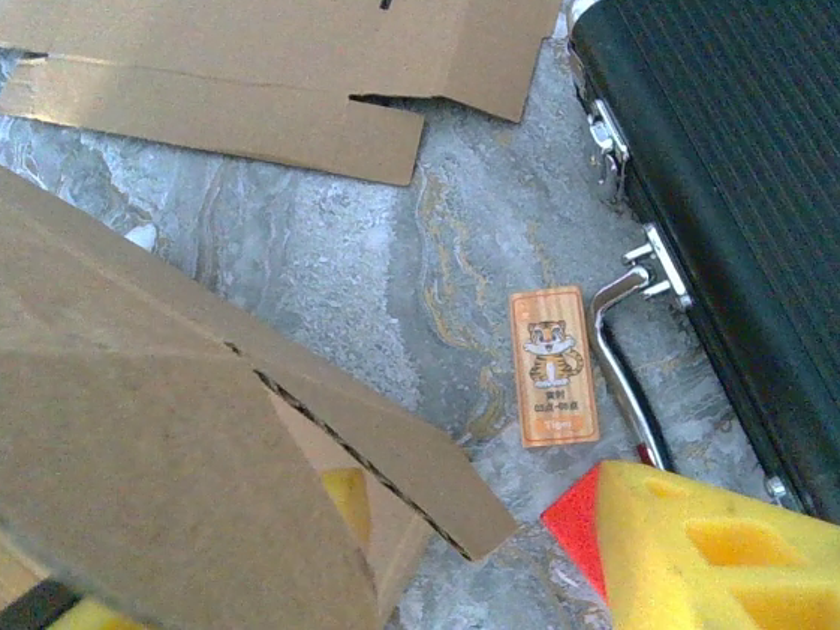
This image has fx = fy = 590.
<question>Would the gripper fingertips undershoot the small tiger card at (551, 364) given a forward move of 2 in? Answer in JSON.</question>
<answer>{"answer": true}</answer>
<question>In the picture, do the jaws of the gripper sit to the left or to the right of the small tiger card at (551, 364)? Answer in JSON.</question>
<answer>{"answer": "left"}</answer>
